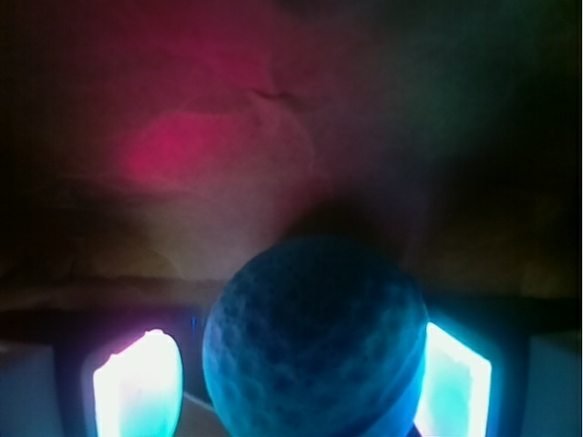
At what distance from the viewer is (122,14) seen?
9.1 centimetres

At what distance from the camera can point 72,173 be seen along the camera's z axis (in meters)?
0.10

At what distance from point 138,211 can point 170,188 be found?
0.01 m

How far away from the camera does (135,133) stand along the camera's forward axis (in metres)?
0.10

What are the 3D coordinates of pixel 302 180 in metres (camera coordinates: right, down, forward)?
(0.009, -0.014, 0.100)

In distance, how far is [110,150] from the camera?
4.00 inches

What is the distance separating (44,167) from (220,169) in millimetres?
66

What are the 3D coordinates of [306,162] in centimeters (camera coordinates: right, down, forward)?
(1.0, -2.0, 10.0)

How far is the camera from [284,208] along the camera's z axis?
101 millimetres

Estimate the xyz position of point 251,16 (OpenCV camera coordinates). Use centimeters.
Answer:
(-0.8, -6.4, 9.0)

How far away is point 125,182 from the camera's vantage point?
103 millimetres

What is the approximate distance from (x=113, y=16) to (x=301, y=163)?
0.08 meters

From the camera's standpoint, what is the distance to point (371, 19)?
8.9cm

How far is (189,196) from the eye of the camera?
10.3cm

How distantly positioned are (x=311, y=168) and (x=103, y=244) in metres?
0.08

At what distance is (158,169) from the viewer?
4.02 inches

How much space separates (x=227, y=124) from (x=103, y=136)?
1.71 inches

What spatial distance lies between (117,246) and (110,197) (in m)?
0.02
